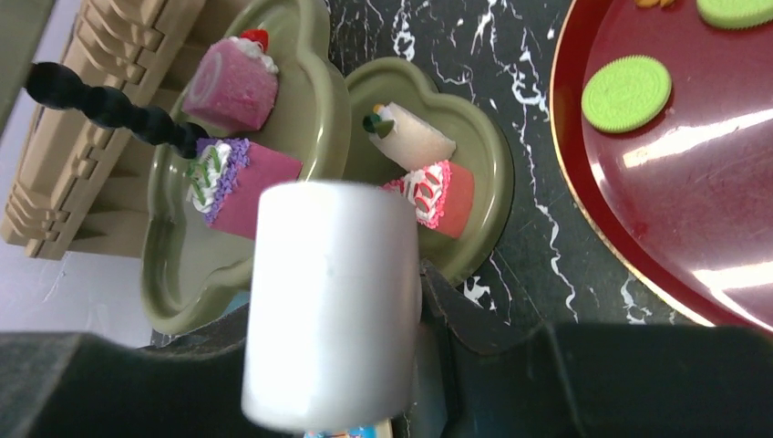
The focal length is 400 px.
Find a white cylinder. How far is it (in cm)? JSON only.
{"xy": [336, 285], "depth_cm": 7.9}
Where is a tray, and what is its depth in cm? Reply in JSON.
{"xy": [669, 182], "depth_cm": 20.2}
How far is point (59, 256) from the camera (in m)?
0.497
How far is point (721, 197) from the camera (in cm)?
18.6
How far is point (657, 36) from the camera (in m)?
0.223
